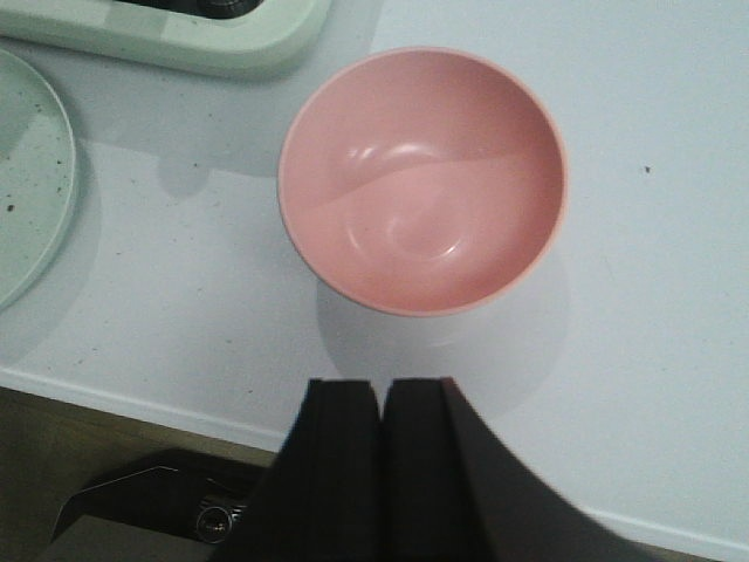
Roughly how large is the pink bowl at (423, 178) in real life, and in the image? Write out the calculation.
True span ≈ 13.4 cm
Edges: (279, 182), (565, 182)
Span in the image = 565 − 279 = 286 px
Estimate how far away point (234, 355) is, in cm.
31.1
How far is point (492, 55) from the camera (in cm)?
34.9
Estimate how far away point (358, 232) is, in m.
0.31
